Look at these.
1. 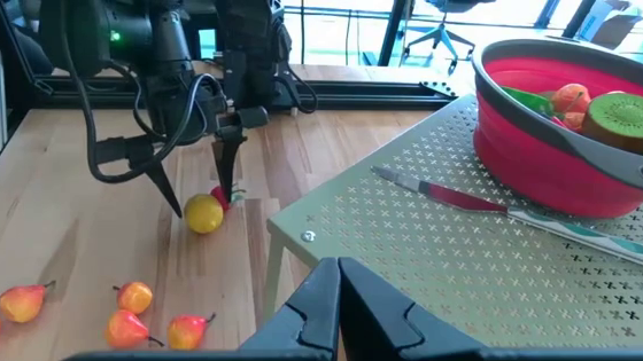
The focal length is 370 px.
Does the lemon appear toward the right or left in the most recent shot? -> left
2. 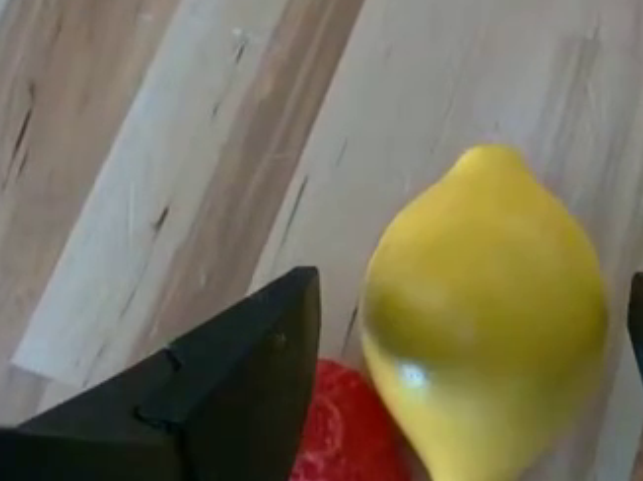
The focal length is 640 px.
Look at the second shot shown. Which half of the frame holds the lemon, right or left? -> right
